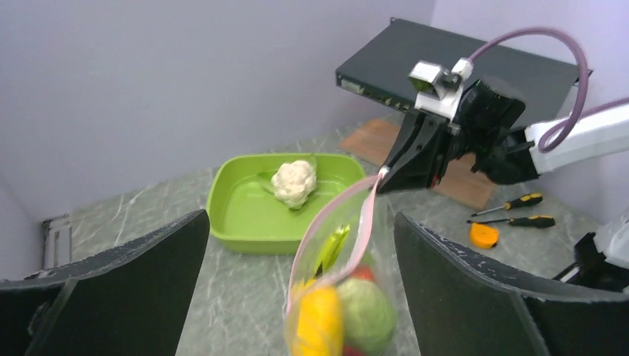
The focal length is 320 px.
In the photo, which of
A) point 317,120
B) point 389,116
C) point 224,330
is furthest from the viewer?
point 389,116

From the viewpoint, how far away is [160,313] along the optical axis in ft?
0.338

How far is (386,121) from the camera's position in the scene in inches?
43.17

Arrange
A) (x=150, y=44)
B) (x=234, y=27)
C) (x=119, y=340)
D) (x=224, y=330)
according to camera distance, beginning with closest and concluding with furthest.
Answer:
(x=119, y=340) → (x=224, y=330) → (x=150, y=44) → (x=234, y=27)

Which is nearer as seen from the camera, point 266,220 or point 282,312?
point 282,312

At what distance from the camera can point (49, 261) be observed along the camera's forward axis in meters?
0.686

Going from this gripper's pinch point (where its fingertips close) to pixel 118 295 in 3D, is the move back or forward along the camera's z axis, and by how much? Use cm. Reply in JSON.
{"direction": "back", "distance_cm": 6.9}

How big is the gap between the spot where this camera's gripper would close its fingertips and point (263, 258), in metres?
0.561

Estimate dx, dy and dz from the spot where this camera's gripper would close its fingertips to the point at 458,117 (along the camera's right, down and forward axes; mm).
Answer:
(199, -101, 278)

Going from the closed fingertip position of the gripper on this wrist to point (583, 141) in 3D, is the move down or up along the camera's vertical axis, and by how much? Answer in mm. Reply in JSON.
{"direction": "up", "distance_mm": 68}

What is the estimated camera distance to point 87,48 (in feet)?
2.035

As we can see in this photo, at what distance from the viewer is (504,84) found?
433 millimetres

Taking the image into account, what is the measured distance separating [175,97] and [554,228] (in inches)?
37.58

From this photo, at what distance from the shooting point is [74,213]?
0.769 m

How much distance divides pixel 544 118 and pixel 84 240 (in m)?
0.977

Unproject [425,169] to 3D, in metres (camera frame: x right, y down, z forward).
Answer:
(0.151, -0.014, 0.431)

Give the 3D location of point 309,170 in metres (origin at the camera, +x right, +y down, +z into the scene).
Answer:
(-0.010, -0.022, 0.785)

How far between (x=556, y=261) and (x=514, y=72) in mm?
416

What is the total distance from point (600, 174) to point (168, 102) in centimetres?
104.8

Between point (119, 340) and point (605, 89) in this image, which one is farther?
point (605, 89)

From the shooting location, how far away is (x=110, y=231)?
72.8cm

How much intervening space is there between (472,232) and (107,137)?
2.834ft

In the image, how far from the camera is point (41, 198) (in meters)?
0.738

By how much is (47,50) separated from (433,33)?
82.7cm

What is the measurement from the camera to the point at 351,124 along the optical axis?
43.79 inches

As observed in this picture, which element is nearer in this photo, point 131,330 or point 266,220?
point 131,330

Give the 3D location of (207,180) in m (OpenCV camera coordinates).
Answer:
(-0.288, 0.001, 0.866)
